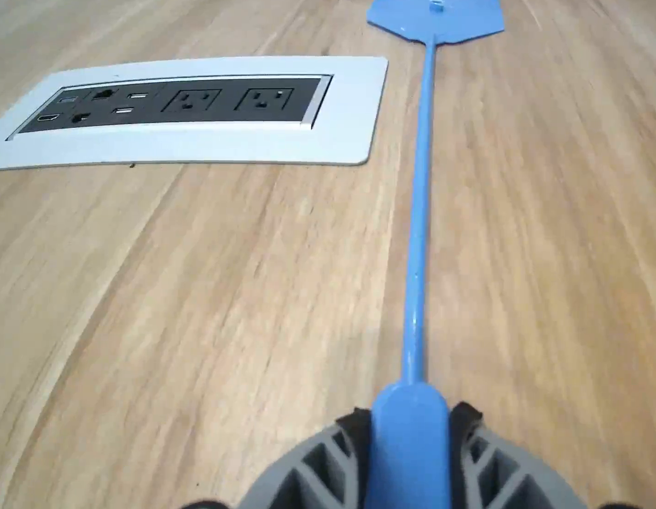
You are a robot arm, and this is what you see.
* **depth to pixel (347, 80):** 0.269 m.
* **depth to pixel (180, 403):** 0.131 m.
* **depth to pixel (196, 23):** 0.377 m.
